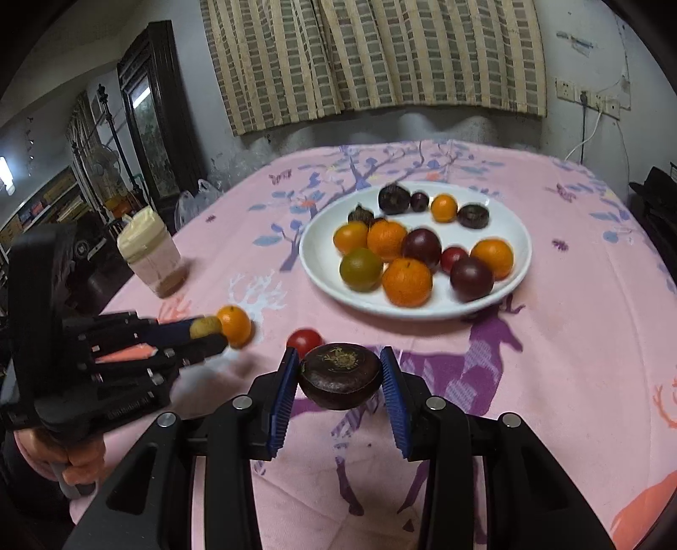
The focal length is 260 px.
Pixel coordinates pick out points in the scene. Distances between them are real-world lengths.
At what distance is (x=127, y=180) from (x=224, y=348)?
2367 mm

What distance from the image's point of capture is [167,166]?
4.073 ft

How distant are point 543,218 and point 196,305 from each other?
1.614 ft

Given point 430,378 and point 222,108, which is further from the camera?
point 222,108

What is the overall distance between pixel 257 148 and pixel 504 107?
3.925 ft

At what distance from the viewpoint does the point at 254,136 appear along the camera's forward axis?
1174 mm

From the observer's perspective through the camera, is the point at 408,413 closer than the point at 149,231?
Yes

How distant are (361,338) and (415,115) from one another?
3.319ft

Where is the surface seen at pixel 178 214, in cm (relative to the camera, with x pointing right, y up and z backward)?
(-80.6, 36.7, -108.5)

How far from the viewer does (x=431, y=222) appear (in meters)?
0.315

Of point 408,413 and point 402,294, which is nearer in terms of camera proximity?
point 408,413

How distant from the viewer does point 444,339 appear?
0.198 metres

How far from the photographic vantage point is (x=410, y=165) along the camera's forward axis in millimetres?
467

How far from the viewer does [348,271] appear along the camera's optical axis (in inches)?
9.27

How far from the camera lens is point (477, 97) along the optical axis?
0.664 m

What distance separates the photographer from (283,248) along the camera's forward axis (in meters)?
0.348

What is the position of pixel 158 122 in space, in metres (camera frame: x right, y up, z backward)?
(-1.065, 0.972, -1.011)

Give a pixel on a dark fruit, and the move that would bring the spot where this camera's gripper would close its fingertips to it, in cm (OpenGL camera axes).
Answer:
(341,376), offset (-0.1, -0.1, 2.3)
